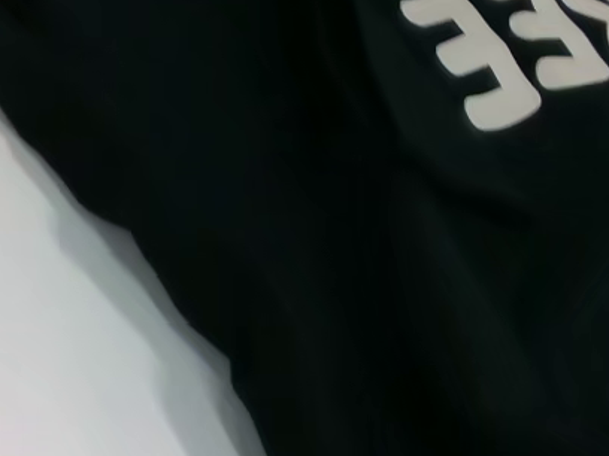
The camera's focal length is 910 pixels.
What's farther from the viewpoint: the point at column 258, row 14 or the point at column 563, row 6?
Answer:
point at column 563, row 6
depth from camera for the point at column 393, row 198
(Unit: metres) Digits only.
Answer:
0.241
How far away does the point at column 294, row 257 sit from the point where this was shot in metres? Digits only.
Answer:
0.232
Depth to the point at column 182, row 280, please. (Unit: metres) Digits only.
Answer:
0.221
